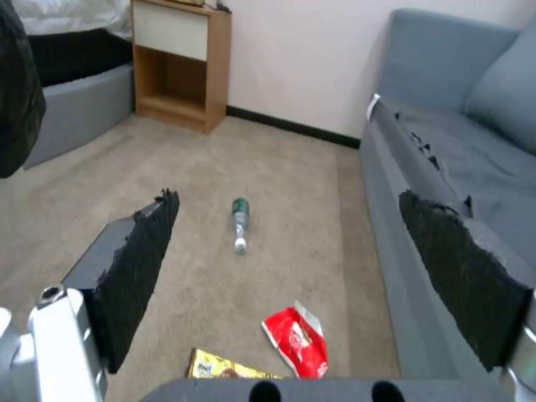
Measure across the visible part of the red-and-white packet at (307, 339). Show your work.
Actual size ≈ 10.1 cm
Edge pixels: (280, 356), (322, 330)
Size in pixels = √((322 - 280)² + (356 - 330)²) = 49 px
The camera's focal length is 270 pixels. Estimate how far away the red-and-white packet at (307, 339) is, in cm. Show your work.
Distance from the camera = focal length · actual size / size in pixels = 270 · 10.1 / 49 = 55.7 cm
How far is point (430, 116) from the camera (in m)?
1.001
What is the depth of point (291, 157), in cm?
138.6
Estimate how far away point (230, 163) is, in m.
1.214
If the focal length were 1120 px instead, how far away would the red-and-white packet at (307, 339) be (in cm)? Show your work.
Distance from the camera = focal length · actual size / size in pixels = 1120 · 10.1 / 49 = 230.9 cm
